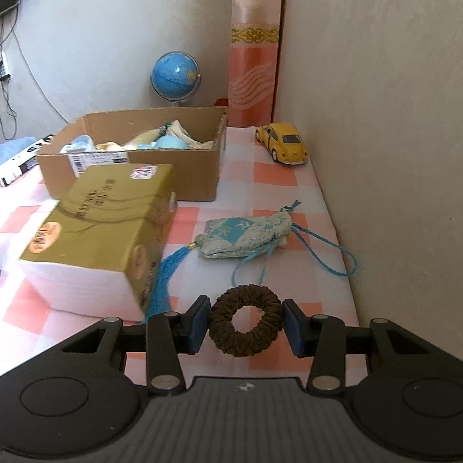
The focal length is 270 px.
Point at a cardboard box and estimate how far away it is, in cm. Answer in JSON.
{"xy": [92, 259], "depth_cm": 14.8}
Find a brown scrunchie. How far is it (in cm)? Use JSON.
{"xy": [236, 343], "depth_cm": 12.2}
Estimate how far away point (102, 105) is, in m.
1.12
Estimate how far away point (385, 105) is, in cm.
17.2
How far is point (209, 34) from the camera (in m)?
0.94
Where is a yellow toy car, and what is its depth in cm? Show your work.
Location: (279, 137)
Endpoints: (268, 150), (300, 136)
Size in the image = √((300 - 268)² + (150 - 136)²) = 35 px
Real size ≈ 5.0 cm
Depth = focal length × real size / size in the image = 270 × 5.0 / 35 = 38.6 cm
